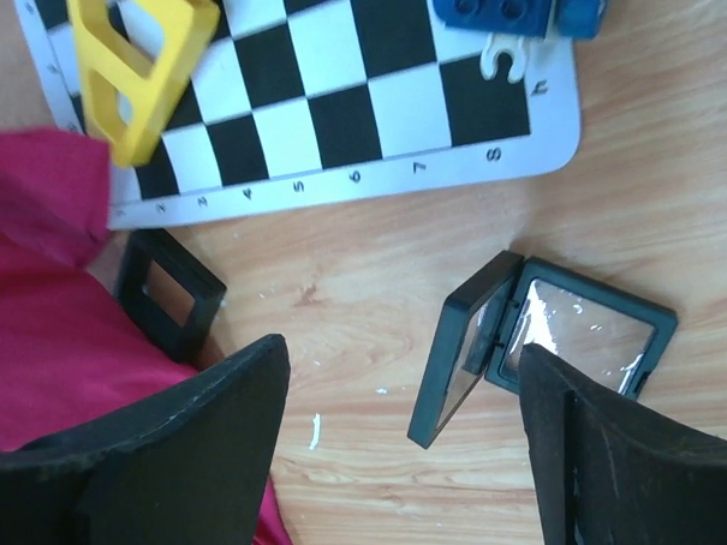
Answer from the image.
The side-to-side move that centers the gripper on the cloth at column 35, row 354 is 8.6 inches left.
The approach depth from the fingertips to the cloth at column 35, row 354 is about 3.0 inches.
